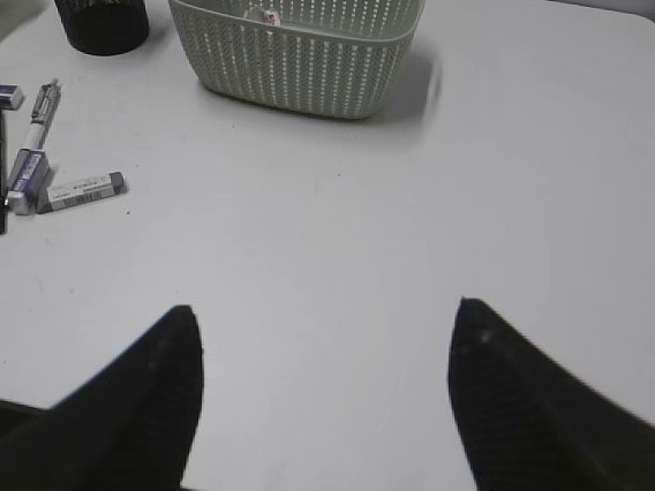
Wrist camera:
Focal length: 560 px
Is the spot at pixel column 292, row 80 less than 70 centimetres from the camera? Yep
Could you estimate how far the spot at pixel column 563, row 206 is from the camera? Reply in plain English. It's about 45.7 centimetres away.
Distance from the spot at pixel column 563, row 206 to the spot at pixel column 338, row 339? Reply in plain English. About 22.0 centimetres apart.
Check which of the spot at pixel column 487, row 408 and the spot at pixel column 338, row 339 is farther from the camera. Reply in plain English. I'd go with the spot at pixel column 338, row 339.
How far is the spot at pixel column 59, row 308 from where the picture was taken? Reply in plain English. Depth: 38.3 centimetres.
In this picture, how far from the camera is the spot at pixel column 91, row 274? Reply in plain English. Somewhere near 39.9 centimetres.
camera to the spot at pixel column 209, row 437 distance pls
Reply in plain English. The spot at pixel column 209, row 437 sits about 34.0 centimetres away.
